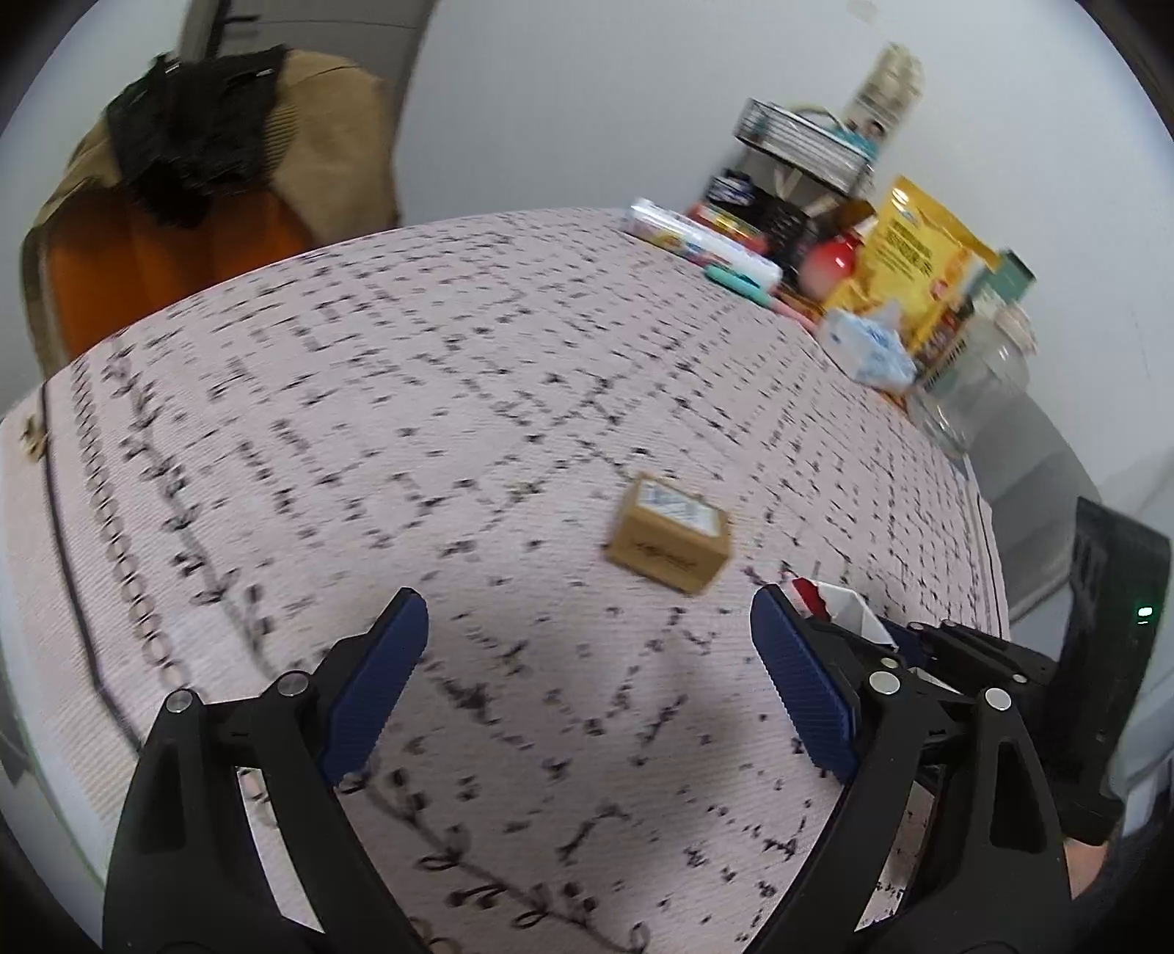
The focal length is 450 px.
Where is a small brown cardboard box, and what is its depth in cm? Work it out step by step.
Pixel: (670, 540)
Endpoints: (616, 511), (727, 563)
Span in the image = sqrt((727 - 616)**2 + (563 - 511)**2) = 123 px
Real span ~ 4.8 cm
Depth = focal length * real span / span in the image = 450 * 4.8 / 123 = 17.6 cm
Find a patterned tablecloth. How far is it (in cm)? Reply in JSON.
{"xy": [367, 412], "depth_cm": 19.2}
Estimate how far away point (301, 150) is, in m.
0.35
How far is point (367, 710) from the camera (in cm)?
7.4
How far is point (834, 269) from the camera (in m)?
0.59
